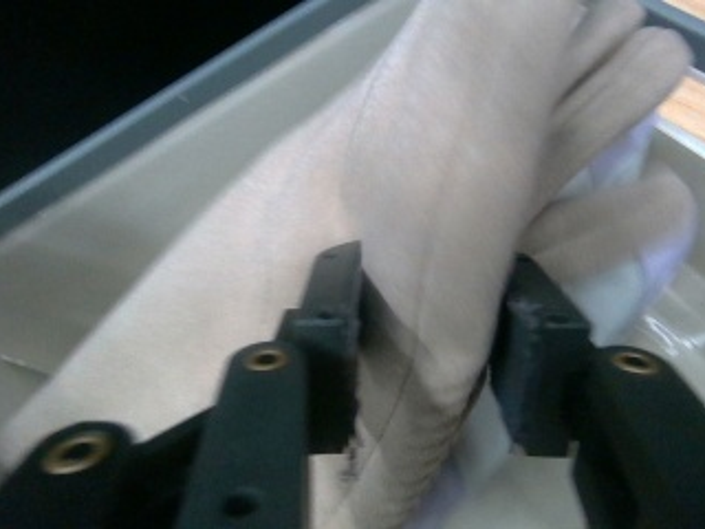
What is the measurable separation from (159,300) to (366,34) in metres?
0.131

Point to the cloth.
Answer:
(437, 166)

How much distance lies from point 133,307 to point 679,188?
0.187 metres

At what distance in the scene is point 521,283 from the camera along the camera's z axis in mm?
89

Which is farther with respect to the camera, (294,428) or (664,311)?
(664,311)

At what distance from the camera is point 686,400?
0.060 metres

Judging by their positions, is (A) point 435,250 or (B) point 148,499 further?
(A) point 435,250

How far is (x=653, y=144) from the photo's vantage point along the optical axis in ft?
0.528

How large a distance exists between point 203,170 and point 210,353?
73 millimetres

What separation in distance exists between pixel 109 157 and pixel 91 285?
5.5 centimetres

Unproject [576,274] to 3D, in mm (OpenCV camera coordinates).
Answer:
(62, 3, 130)

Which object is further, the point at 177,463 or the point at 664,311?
the point at 664,311

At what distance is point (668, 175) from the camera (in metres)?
0.143

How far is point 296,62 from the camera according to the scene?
0.185 meters

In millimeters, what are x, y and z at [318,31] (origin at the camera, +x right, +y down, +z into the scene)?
(-13, -90, 185)

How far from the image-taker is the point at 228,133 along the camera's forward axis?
0.187m

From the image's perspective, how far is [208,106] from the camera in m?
0.180

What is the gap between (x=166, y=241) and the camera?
7.93 inches
